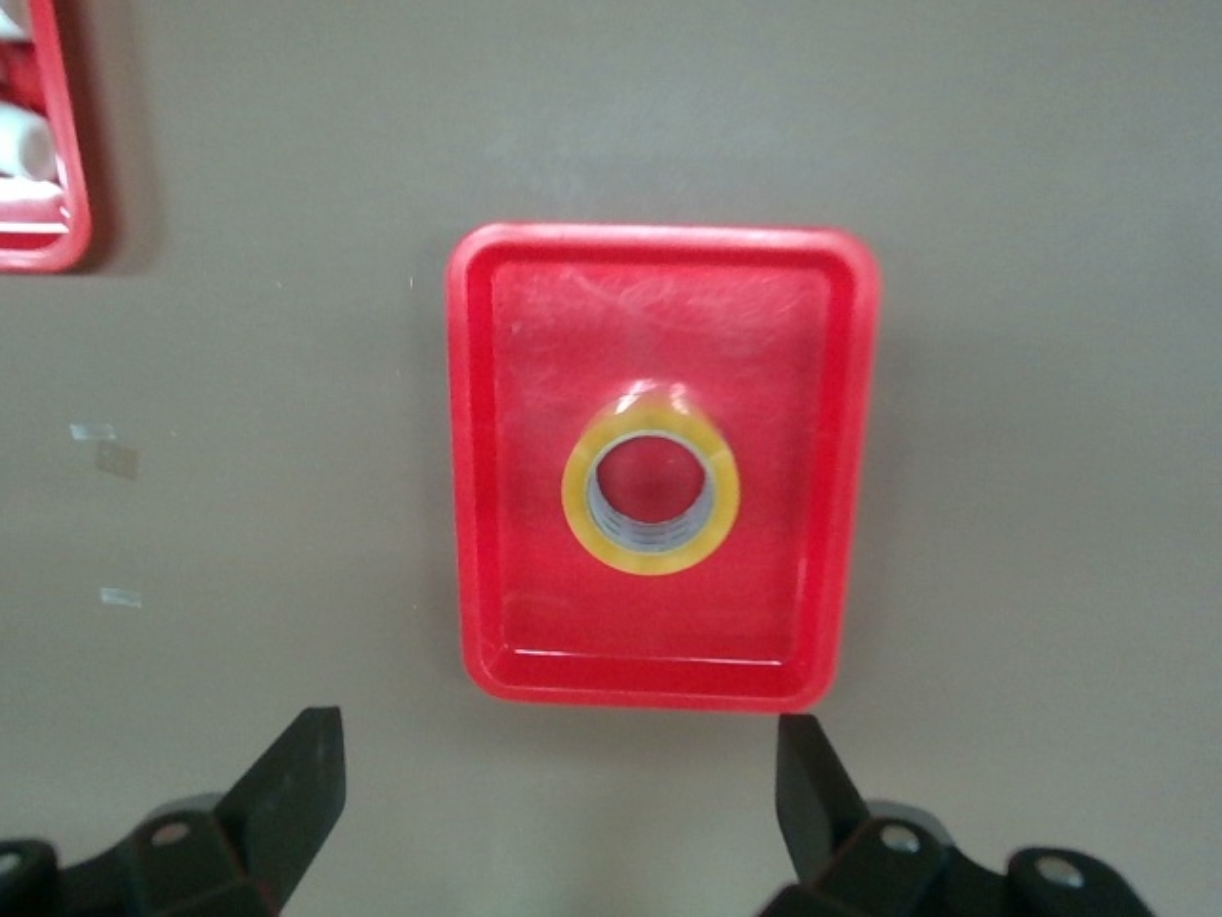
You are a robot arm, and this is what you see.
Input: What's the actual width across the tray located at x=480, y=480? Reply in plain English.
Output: Close to 26.6 centimeters.
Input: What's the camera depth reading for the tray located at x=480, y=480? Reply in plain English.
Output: Around 50.0 centimeters.
